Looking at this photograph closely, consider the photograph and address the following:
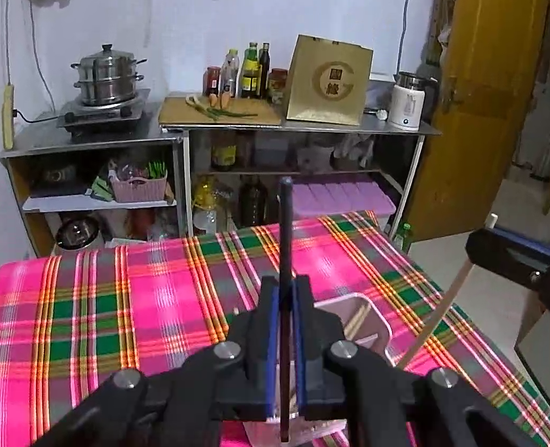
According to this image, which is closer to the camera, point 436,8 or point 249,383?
point 249,383

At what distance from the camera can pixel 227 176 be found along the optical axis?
63.20 inches

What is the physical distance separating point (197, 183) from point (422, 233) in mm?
1281

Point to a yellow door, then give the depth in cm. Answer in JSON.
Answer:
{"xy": [484, 76], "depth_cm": 128.3}

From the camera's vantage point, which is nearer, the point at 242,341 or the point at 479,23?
the point at 242,341

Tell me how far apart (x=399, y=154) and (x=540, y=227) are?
5.727ft

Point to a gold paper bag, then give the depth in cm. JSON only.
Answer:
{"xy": [330, 81], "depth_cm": 108.8}

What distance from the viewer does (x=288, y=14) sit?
1.296 m

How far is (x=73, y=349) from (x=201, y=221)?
1117 millimetres

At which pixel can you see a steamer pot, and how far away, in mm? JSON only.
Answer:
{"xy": [107, 76], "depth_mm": 999}

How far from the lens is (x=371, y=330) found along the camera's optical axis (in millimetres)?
319

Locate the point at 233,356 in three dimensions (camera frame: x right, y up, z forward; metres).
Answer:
(-0.011, -0.035, 0.081)

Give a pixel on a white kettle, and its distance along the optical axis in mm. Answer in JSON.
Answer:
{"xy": [407, 102], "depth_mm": 1201}

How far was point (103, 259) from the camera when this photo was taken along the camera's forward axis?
1.712 feet

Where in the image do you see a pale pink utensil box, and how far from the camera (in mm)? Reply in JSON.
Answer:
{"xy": [372, 320], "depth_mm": 322}

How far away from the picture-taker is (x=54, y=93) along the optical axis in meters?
1.212

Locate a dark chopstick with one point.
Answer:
[285,229]

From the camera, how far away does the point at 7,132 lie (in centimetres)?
86.3

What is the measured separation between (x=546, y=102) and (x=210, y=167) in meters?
3.730

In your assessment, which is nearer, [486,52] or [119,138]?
[119,138]

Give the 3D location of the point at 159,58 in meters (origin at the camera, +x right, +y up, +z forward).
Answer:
(-0.533, 0.745, 1.284)

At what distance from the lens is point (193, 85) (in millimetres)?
1397

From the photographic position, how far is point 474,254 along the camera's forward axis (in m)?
0.132
